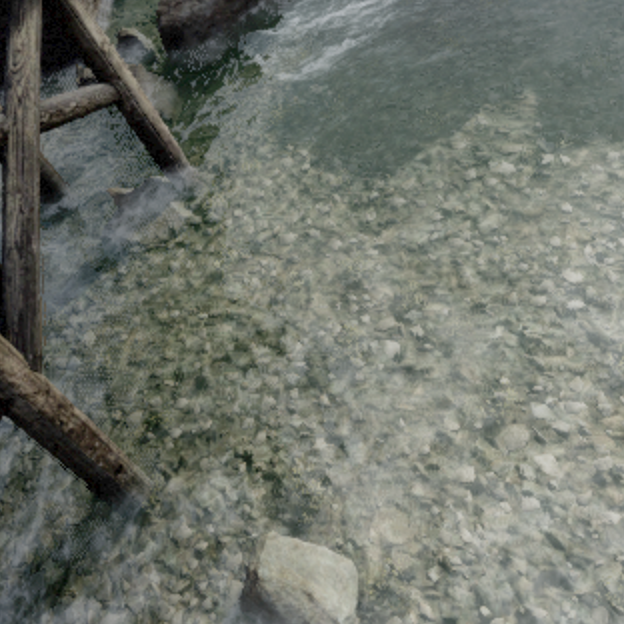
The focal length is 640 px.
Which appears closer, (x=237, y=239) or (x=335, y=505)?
(x=335, y=505)

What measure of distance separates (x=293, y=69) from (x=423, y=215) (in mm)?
4560

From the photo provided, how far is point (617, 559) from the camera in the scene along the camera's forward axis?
584 cm

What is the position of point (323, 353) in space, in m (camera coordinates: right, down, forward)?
(0.09, 0.40, 7.61)

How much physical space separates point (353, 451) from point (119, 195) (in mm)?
5139

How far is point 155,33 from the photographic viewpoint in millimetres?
13213

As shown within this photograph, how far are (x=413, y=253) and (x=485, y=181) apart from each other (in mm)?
1440

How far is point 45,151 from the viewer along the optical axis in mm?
11286

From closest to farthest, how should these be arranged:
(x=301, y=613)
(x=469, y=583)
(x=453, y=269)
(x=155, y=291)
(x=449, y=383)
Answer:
1. (x=301, y=613)
2. (x=469, y=583)
3. (x=449, y=383)
4. (x=453, y=269)
5. (x=155, y=291)

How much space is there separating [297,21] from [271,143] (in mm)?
3646

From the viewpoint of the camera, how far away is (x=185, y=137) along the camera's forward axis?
10713 millimetres

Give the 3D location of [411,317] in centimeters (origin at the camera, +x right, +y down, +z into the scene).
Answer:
(108, -2, 755)

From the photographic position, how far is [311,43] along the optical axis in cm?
1154

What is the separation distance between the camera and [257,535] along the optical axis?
21.8 feet

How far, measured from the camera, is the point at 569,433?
648 centimetres

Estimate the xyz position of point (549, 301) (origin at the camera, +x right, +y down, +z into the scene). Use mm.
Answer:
(2479, -199, 7270)

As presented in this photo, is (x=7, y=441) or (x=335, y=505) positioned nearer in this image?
(x=335, y=505)

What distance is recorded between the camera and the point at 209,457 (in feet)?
23.5

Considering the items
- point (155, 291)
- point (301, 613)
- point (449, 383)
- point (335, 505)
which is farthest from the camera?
point (155, 291)

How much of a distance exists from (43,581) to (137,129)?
5.58 metres

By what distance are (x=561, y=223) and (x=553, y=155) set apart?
46.3 inches

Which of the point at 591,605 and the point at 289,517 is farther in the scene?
the point at 289,517

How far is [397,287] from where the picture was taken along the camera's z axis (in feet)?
25.9
